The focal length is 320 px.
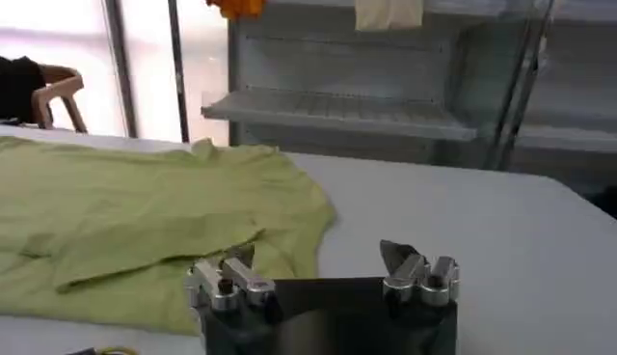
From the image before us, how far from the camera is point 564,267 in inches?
11.47

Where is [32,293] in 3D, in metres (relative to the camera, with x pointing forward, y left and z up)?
(0.228, 0.202, -0.079)

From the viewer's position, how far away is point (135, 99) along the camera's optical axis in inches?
69.38

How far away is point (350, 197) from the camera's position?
398 millimetres

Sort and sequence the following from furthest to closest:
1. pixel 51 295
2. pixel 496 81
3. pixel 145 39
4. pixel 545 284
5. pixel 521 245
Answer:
pixel 145 39 > pixel 496 81 > pixel 521 245 > pixel 545 284 > pixel 51 295

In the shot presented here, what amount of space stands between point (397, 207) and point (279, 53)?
3.770 ft

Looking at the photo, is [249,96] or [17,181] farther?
[249,96]

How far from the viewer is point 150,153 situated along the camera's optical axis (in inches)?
18.92

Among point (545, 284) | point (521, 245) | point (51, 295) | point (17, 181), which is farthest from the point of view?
point (17, 181)

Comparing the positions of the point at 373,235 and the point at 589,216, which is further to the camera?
the point at 589,216

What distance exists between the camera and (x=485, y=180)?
471 mm

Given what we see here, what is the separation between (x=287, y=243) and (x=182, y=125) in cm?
83.9

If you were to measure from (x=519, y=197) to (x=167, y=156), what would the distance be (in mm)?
503

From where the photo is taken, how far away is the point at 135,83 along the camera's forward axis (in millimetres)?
1724

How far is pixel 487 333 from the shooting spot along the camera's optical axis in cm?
22.0

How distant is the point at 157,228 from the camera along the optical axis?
0.310 meters

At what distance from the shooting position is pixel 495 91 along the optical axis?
1063mm

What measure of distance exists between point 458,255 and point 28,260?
37.3 centimetres

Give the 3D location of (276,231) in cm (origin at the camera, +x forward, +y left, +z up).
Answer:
(31.9, 3.6, -4.7)

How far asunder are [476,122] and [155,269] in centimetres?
110.1

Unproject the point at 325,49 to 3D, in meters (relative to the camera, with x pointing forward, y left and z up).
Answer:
(1.315, -0.054, 0.552)

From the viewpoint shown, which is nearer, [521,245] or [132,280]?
[132,280]

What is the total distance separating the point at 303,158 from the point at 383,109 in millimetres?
761
